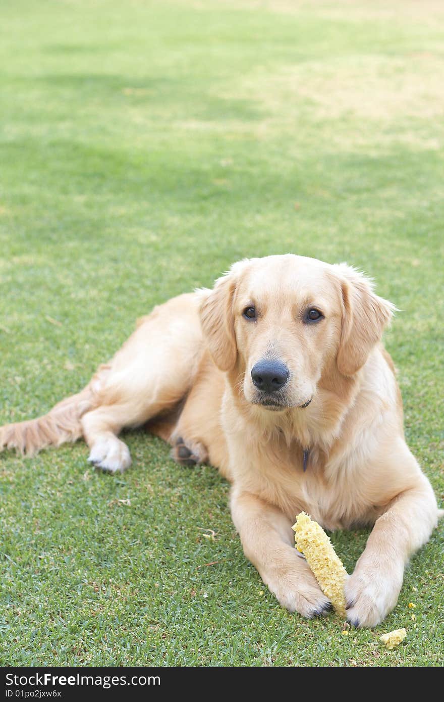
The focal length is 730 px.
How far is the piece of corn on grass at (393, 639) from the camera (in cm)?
272.9
